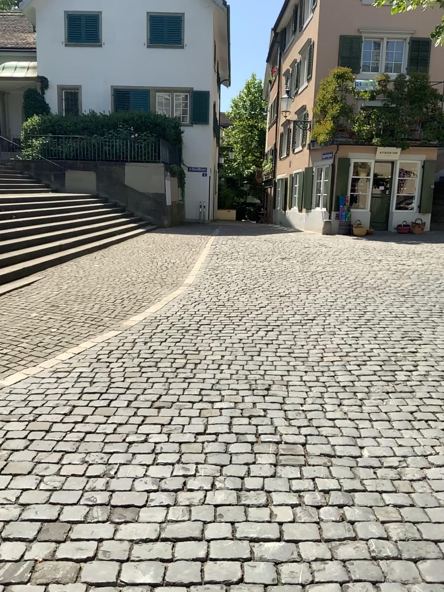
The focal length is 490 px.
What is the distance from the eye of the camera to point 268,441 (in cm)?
315

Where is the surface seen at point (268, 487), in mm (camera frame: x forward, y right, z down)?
(2664, 245, 1046)

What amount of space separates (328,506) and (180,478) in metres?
0.81

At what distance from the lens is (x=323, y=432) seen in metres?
3.26

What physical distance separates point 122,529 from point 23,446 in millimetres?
1102

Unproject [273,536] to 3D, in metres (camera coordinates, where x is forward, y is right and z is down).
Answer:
(2.29, 0.23, 1.12)

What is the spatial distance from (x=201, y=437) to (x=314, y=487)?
2.74 ft

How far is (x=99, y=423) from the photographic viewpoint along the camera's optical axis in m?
3.35

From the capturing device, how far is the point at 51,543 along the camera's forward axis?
224 centimetres

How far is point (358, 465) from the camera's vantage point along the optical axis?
289cm

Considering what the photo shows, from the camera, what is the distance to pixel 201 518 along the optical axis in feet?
7.95

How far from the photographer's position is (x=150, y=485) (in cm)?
269

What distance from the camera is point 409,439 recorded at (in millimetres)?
3180

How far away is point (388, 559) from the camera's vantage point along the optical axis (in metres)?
2.15

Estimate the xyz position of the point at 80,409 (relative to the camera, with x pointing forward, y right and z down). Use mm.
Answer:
(3539, -1019, 825)
